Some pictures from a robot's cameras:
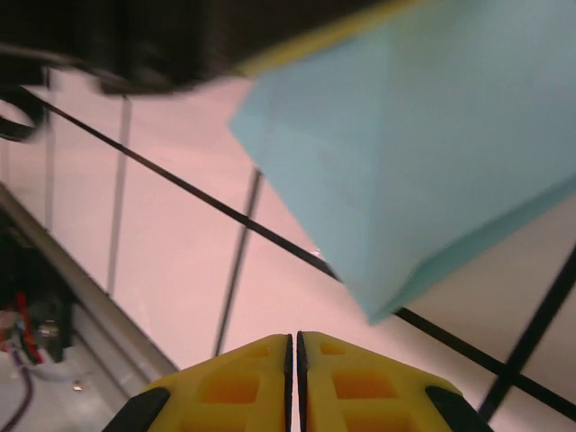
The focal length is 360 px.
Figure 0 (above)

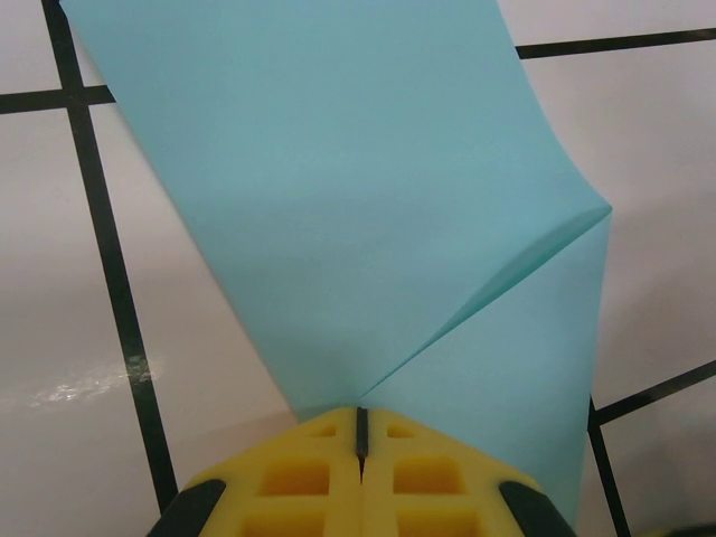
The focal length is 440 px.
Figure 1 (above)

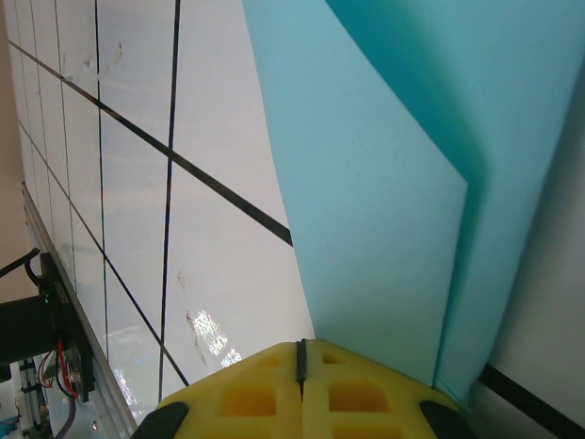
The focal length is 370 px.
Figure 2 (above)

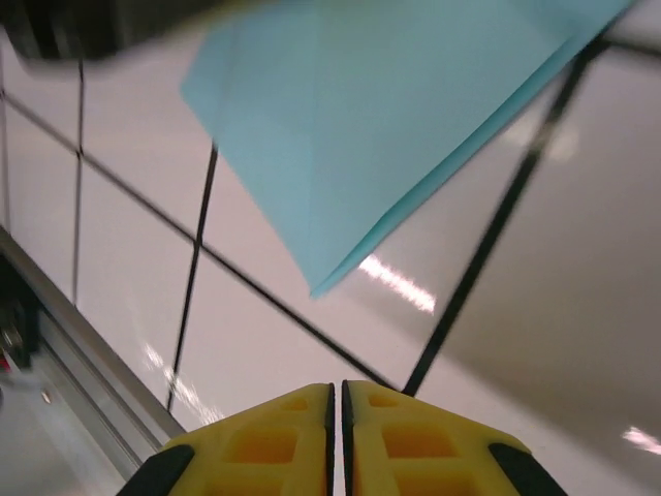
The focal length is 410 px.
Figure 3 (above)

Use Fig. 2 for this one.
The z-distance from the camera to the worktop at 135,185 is one hundred eighty-seven millimetres.
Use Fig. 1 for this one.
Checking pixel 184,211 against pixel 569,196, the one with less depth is pixel 184,211.
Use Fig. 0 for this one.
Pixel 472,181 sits ninety-three millimetres from the camera.
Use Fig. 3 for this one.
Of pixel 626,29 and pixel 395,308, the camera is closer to pixel 626,29.
